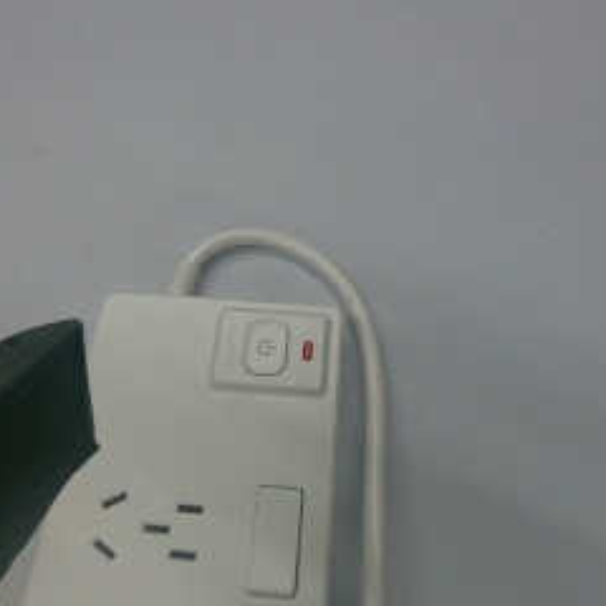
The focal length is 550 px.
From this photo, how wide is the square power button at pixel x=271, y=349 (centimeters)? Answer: 3.7 centimeters.
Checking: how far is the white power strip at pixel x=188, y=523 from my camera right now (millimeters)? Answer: 161 millimeters.
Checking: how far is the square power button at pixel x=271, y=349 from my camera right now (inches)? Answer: 7.1 inches.
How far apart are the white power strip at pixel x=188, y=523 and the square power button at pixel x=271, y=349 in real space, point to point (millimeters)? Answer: 58 millimeters.
